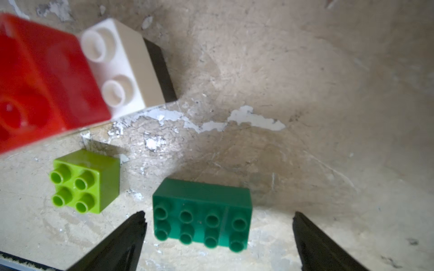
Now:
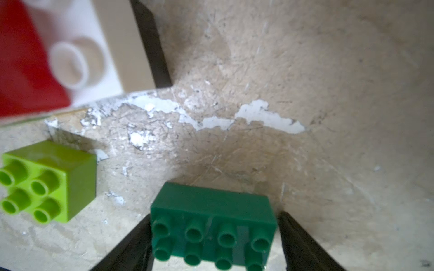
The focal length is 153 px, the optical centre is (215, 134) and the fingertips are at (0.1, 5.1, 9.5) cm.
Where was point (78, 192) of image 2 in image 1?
[107, 188]
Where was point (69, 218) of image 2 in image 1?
[100, 210]
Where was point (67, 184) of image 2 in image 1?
[100, 181]
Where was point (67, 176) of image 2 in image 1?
[100, 174]
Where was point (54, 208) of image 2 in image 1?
[91, 201]
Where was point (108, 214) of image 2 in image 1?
[129, 209]
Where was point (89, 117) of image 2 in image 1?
[114, 129]
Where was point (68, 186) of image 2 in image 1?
[100, 183]
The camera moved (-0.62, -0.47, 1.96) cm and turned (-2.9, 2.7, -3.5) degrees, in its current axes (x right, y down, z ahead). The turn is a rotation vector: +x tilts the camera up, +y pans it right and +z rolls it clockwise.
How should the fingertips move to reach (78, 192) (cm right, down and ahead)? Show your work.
Same point in image 1: (107, 188)
Lens distortion: small
Without the rotation = (107, 188) rotated by (2.9, -2.7, 3.5) degrees = (95, 174)
Parallax in y = 174 - 192 = -18 px
Pixels from centre = 174 - 134 = 40 px
Depth = (focal length * move down - pixels from centre * move ahead) / parallax = (153 * (-0.47) - 40 * 1.96) / (-18) = (-71.91 - 78.4) / (-18) = -150.31 / (-18) = 8.4 cm
Right of the camera ≈ -7.6 cm
Down from the camera ≈ 2.9 cm
Offset = (right, down, depth) - fingertips = (-7.6, 2.9, 8.4) - (0.1, 5.1, 9.5) = (-7.7, -2.2, -1.1) cm
Between the fingers? no
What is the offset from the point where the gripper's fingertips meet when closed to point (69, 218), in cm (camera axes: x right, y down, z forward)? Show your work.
Same point in image 1: (100, 210)
Lens distortion: small
Without the rotation = (100, 210) rotated by (2.9, -2.7, 3.5) degrees = (87, 196)
Parallax in y = 196 - 218 = -22 px
Pixels from centre = 196 - 134 = 62 px
Depth = (focal length * move down - pixels from centre * move ahead) / parallax = (153 * (-0.47) - 62 * 1.96) / (-22) = (-71.91 - 121.52) / (-22) = -193.43 / (-22) = 8.8 cm
Right of the camera ≈ -8.5 cm
Down from the camera ≈ 4.5 cm
Offset = (right, down, depth) - fingertips = (-8.5, 4.5, 8.8) - (0.1, 5.1, 9.5) = (-8.6, -0.6, -0.7) cm
Between the fingers? no
